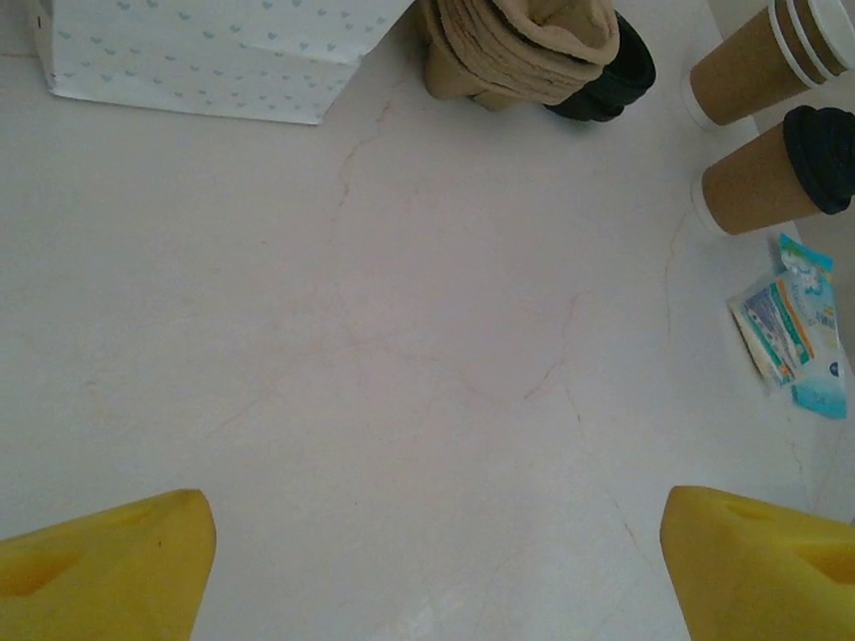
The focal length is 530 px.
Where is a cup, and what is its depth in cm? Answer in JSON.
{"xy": [794, 172], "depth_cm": 39.0}
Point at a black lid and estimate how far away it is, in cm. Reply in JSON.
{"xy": [818, 134], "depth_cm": 38.2}
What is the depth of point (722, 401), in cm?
40.9
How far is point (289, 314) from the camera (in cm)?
23.3
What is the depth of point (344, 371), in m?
0.241
